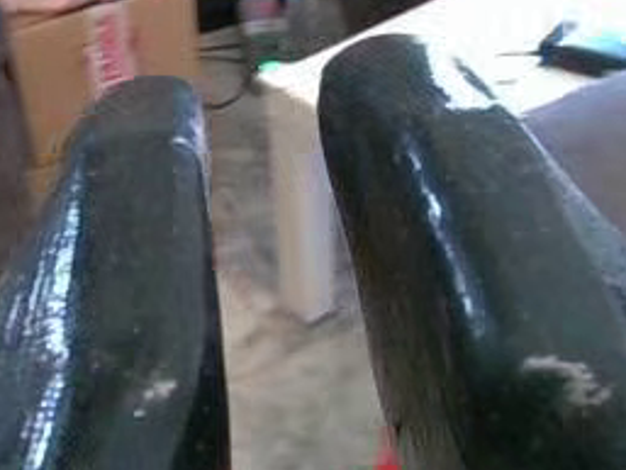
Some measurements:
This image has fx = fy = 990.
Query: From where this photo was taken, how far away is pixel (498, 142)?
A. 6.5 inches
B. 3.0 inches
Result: B.
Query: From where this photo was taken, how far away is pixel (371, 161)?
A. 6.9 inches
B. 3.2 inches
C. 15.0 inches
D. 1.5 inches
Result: B.
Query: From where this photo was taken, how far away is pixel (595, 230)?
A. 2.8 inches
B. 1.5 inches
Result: A.
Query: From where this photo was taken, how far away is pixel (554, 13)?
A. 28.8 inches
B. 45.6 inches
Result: B.
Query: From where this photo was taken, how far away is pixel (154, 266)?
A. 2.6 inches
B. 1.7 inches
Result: A.
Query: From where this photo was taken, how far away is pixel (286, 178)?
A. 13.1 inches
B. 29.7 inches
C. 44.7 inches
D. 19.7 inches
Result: C.
